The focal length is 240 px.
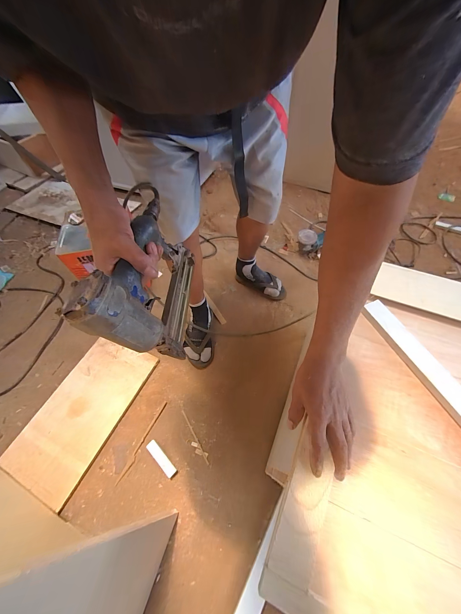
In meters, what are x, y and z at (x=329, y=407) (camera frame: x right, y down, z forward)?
(0.135, 0.137, 0.323)

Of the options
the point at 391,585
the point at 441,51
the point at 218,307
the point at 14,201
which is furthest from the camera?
the point at 14,201

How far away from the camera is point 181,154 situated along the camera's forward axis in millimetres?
452

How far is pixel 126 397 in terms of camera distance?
756mm

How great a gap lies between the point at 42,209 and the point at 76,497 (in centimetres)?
153.1

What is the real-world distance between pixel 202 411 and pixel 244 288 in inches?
20.05

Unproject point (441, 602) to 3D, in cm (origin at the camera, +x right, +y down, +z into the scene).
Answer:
(24.3, 34.1, 27.3)

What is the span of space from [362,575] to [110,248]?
501mm

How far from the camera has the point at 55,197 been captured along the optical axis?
4.881ft

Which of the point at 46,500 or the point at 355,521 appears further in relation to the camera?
the point at 46,500

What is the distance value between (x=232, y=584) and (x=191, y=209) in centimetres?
84.7

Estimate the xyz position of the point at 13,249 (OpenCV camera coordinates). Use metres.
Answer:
(-1.133, -0.302, 1.237)

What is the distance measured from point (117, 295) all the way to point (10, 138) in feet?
6.43

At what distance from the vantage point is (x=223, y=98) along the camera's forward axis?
0.905 feet

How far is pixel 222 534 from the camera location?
1.905ft

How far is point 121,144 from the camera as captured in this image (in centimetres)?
43.1

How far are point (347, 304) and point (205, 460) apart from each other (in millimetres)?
619

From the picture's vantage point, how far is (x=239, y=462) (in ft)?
2.19

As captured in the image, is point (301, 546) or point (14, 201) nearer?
point (301, 546)

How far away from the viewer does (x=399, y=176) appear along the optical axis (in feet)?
0.66

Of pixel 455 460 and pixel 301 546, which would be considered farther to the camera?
pixel 455 460

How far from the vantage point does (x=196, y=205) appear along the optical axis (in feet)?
1.79

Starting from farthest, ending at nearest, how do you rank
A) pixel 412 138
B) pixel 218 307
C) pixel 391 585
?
pixel 218 307, pixel 391 585, pixel 412 138
